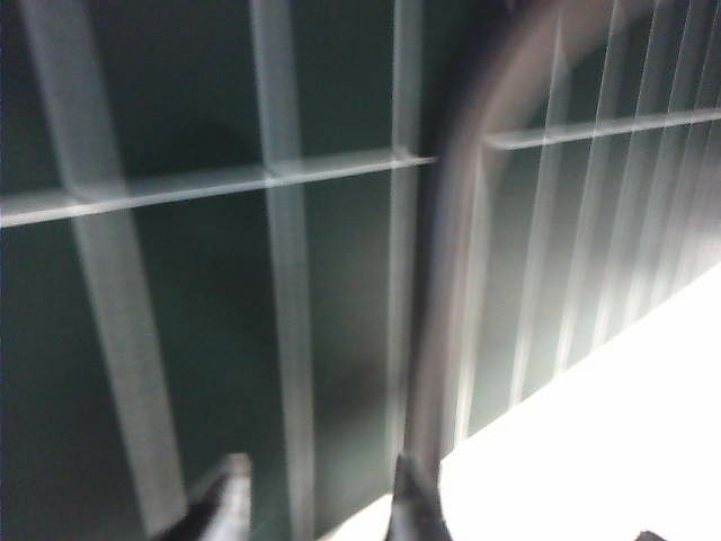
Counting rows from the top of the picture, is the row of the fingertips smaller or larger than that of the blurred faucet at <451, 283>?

Larger

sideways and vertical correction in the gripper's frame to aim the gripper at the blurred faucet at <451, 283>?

1.6 inches to the right, then 0.9 inches down

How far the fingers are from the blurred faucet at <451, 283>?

Roughly 4.7 inches

